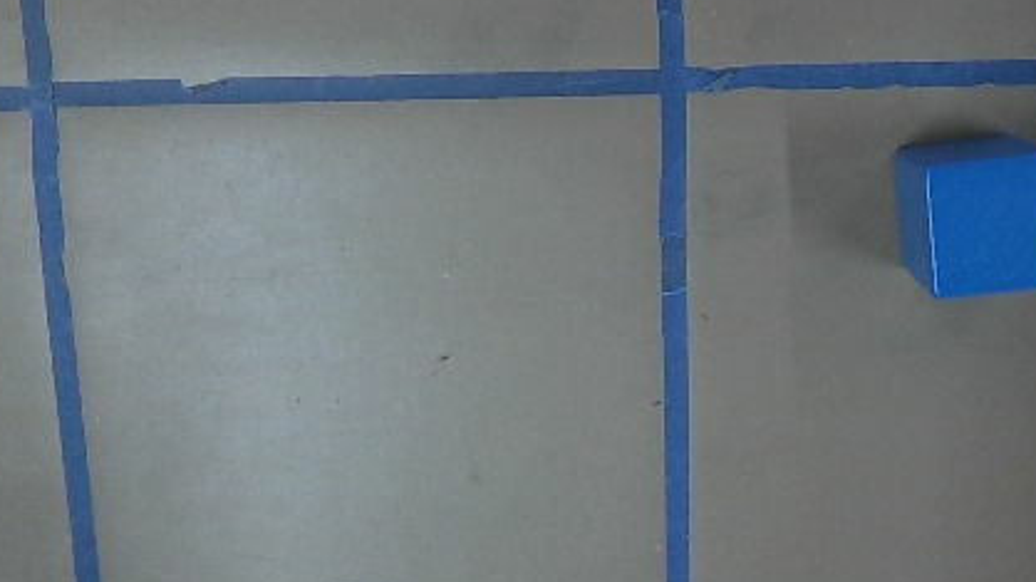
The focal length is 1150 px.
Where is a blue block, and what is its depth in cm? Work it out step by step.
Location: (980, 204)
Edges: (976, 140), (991, 293)
Apparent span = √((991 − 976)² + (293 − 140)²) = 154 px
Actual span ≈ 5.6 cm
Distance = focal length × actual span / apparent span = 1150 × 5.6 / 154 = 41.8 cm
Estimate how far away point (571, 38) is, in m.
0.442
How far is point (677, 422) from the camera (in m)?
0.467
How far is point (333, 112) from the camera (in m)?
0.447
